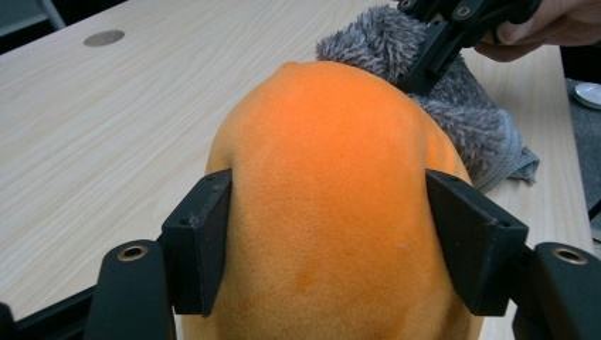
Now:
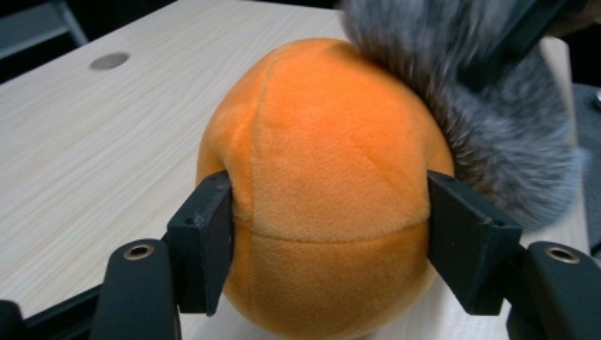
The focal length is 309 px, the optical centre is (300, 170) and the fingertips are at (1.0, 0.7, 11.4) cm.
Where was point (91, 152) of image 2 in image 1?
[93, 123]
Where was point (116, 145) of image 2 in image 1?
[120, 116]
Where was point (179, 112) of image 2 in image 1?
[182, 86]
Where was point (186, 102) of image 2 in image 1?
[188, 76]
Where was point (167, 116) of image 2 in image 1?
[170, 89]
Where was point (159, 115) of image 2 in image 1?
[162, 88]
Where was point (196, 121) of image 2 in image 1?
[199, 94]
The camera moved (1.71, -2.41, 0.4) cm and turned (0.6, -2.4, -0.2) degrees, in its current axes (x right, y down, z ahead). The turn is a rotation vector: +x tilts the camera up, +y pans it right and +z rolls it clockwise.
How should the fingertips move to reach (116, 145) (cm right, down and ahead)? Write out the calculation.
In image 1: (120, 116)
Lens distortion: small
Corrected for the turn = (120, 116) rotated by (-0.6, 2.4, 0.2) degrees = (137, 120)
Parallax in y = 120 - 145 = -25 px
Pixels from centre = 120 - 170 = -50 px
Depth = (focal length · move down - pixels from centre · move ahead) / parallax = (309 · (-2.41) - (-50) · 0.4) / (-25) = (-744.69 - (-20)) / (-25) = -724.69 / (-25) = 29.0 cm
Right of the camera = (x - centre x) · depth / focal length = (116 - 300) · 29.0 / 309 = -17.3 cm
Down from the camera = (y - centre y) · depth / focal length = (145 - 170) · 29.0 / 309 = -2.3 cm
Offset = (right, down, depth) - fingertips = (-17.3, -2.3, 29.0) - (1.0, 0.7, 11.4) = (-18.3, -3.0, 17.6) cm
Between the fingers? no
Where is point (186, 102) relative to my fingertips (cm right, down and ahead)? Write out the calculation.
In image 1: (188, 76)
Lens distortion: small
Corrected for the turn = (188, 76) rotated by (-0.6, 2.4, 0.2) degrees = (203, 80)
Parallax in y = 80 - 102 = -22 px
Pixels from centre = 80 - 170 = -90 px
Depth = (focal length · move down - pixels from centre · move ahead) / parallax = (309 · (-2.41) - (-90) · 0.4) / (-22) = (-744.69 - (-36)) / (-22) = -708.69 / (-22) = 32.2 cm
Right of the camera = (x - centre x) · depth / focal length = (186 - 300) · 32.2 / 309 = -11.9 cm
Down from the camera = (y - centre y) · depth / focal length = (102 - 170) · 32.2 / 309 = -7.1 cm
Offset = (right, down, depth) - fingertips = (-11.9, -7.1, 32.2) - (1.0, 0.7, 11.4) = (-12.9, -7.8, 20.8) cm
Between the fingers? no
